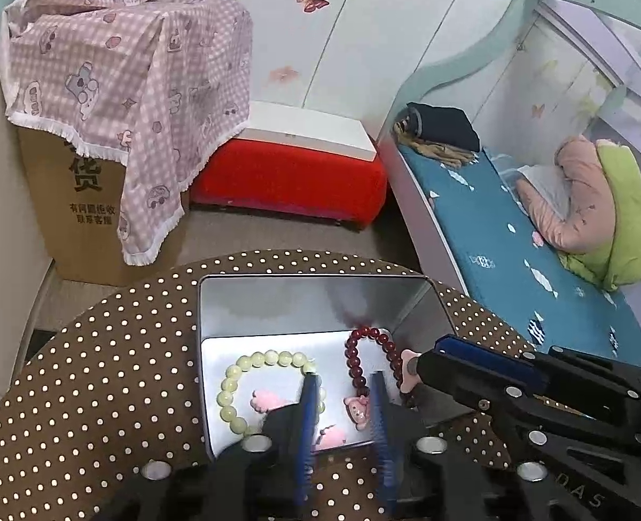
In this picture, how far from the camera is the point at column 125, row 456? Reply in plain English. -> Roughly 142 mm.
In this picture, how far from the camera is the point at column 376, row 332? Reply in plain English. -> Roughly 243 mm.
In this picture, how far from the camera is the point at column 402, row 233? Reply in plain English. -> Roughly 1589 mm.
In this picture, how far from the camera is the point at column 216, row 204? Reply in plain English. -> Roughly 1366 mm.
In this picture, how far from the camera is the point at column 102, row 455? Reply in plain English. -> Roughly 137 mm.
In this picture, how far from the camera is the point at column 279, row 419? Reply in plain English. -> Roughly 90 mm.
